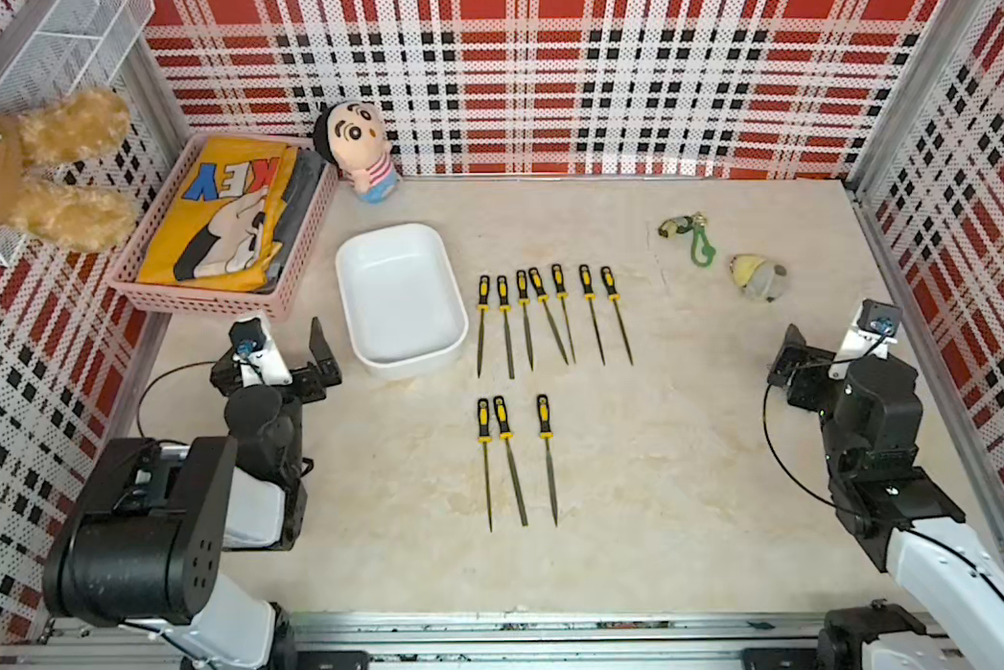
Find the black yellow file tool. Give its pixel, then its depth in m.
(484, 289), 1.081 m
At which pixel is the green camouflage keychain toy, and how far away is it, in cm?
(688, 224), 115.7 cm
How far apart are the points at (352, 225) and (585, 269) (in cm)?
39.7
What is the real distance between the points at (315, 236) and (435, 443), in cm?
41.1
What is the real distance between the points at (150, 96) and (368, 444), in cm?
63.8
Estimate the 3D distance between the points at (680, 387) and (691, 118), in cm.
48.2
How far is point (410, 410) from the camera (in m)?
0.97
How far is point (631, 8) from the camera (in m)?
1.03
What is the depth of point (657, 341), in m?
1.04
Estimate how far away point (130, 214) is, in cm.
67.1
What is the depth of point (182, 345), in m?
1.04
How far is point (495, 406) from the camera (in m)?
0.96
